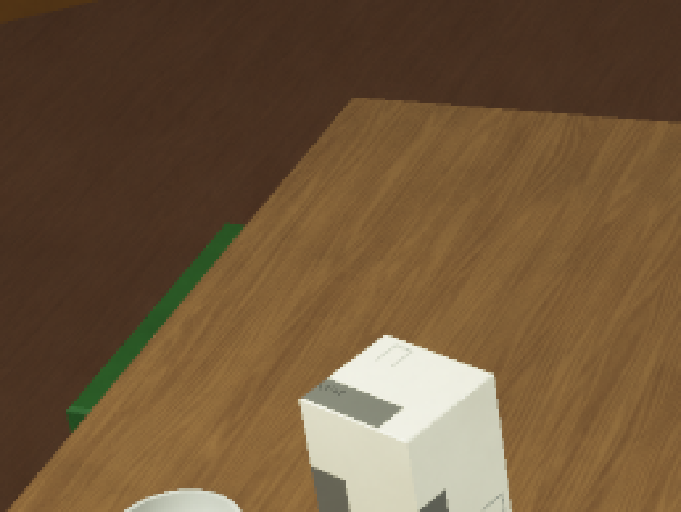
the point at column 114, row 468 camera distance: 1.59 metres
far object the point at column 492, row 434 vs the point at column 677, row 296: the point at column 677, row 296
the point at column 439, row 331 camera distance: 1.67 metres
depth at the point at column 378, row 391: 1.24 metres
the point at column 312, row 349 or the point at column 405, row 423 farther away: the point at column 312, row 349
